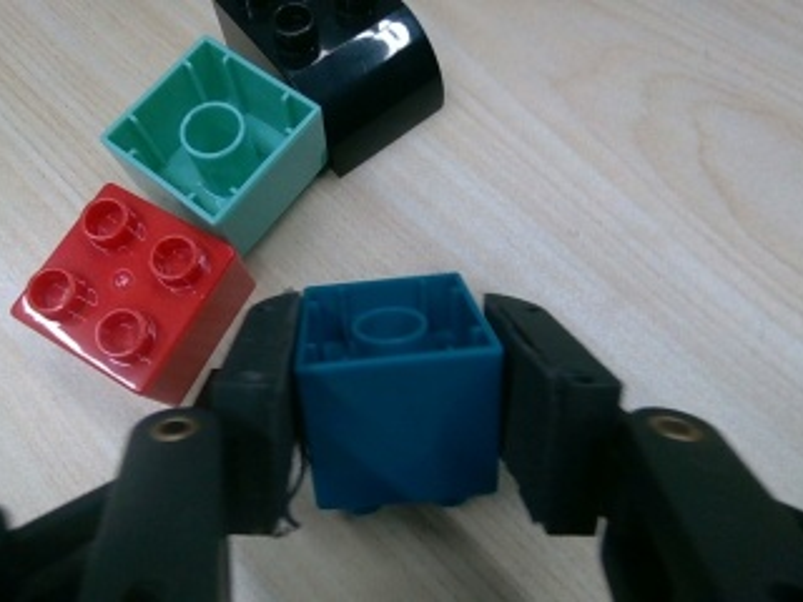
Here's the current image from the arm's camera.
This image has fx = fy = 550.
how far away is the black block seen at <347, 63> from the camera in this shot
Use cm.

Maybe 11.6 cm.

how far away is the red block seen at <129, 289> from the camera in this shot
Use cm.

Maybe 10.2 cm.

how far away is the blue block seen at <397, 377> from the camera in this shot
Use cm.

Maybe 7.7 cm.

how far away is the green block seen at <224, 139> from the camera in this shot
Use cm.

Maybe 11.4 cm.

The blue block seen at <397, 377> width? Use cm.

roughly 2.9 cm

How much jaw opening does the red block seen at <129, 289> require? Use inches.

Approximately 1.4 in.

